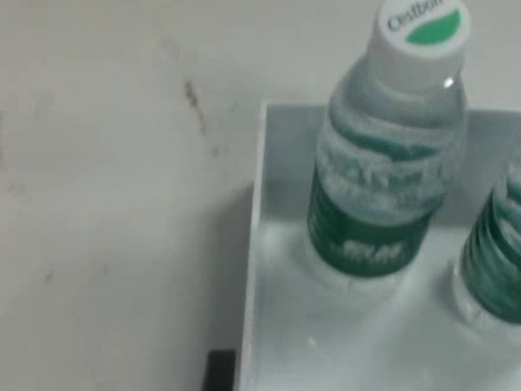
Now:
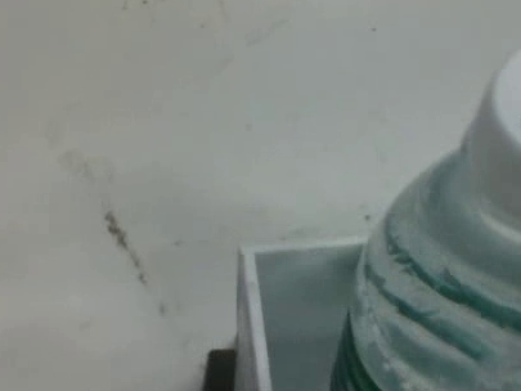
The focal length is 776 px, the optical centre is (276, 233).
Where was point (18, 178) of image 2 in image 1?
[125, 49]
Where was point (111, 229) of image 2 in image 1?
[187, 95]
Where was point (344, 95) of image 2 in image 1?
[375, 11]
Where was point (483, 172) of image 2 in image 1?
[373, 49]
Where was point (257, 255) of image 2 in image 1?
[268, 107]
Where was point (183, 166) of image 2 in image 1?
[243, 53]
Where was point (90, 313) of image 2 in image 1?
[164, 148]
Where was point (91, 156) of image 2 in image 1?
[179, 38]
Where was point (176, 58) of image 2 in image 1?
out of view
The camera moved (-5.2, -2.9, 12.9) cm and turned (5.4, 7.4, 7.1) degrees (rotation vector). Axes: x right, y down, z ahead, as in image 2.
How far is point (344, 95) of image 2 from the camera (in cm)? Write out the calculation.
In image 1: (375, 11)
Lens distortion: small
Corrected for the turn = (375, 11) rotated by (-5.4, -7.4, -7.1) degrees = (250, 85)
Disparity in x = 250 - 344 = -94 px
Pixels from centre = 250 - 276 = -26 px
Depth = (focal length * move right - pixels from centre * move ahead) / disparity = (776 * (-5.2) - (-26) * 12.9) / (-94) = (-4035.2 - (-335.4)) / (-94) = -3699.8 / (-94) = 39.4 cm
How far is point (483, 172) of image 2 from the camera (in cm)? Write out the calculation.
In image 1: (373, 49)
Lens distortion: small
Corrected for the turn = (373, 49) rotated by (-5.4, -7.4, -7.1) degrees = (253, 121)
Disparity in x = 253 - 483 = -230 px
Pixels from centre = 253 - 276 = -23 px
Depth = (focal length * move right - pixels from centre * move ahead) / disparity = (776 * (-5.2) - (-23) * 12.9) / (-230) = (-4035.2 - (-296.7)) / (-230) = -3738.5 / (-230) = 16.3 cm
